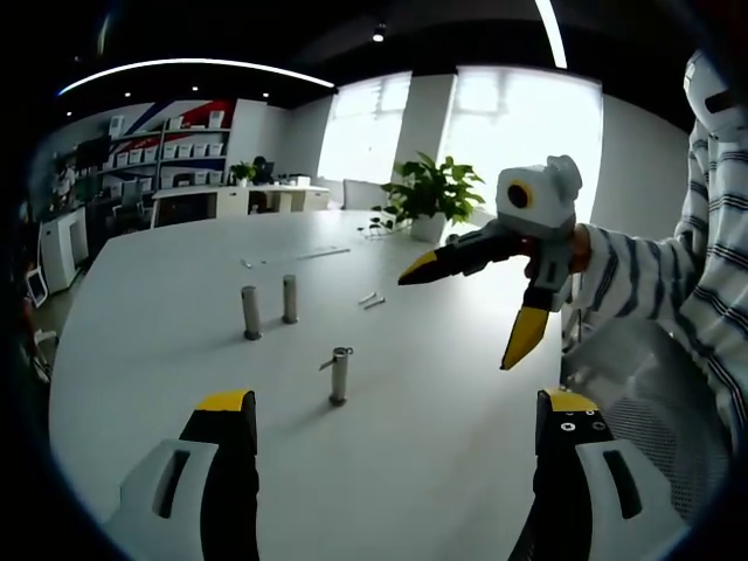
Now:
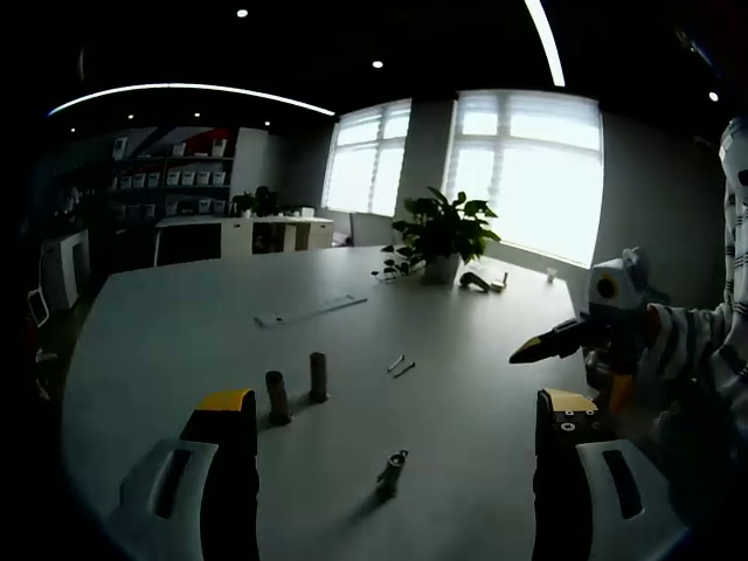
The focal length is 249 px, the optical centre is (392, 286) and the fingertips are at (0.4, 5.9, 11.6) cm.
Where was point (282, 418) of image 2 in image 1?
[253, 334]
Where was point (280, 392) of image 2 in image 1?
[253, 305]
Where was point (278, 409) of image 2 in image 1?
[251, 324]
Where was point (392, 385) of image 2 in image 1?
[361, 314]
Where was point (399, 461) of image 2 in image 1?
[343, 353]
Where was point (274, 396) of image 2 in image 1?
[247, 312]
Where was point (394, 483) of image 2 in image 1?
[342, 386]
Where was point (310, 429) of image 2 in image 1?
[277, 344]
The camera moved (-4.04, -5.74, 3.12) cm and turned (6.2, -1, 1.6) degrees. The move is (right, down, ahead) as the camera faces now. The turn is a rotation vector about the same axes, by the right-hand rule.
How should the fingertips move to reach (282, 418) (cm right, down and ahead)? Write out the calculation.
Same point in image 1: (253, 334)
Lens distortion: too large to triangulate
Estimated depth ≈ 23.2 cm
Right of the camera ≈ -12.5 cm
Down from the camera ≈ 15.0 cm
Offset = (right, down, depth) - fingertips = (-12.5, 15.0, 23.2) - (0.4, 5.9, 11.6) = (-12.9, 9.1, 11.6) cm
Between the fingers? no
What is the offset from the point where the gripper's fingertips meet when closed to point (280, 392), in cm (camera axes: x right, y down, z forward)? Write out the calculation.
Same point in image 1: (253, 305)
Lens distortion: too large to triangulate
Estimated depth ≈ 22.3 cm
Right of the camera ≈ -11.7 cm
Down from the camera ≈ 11.0 cm
Offset = (right, down, depth) - fingertips = (-11.7, 11.0, 22.3) - (0.4, 5.9, 11.6) = (-12.1, 5.1, 10.7) cm
Between the fingers? no
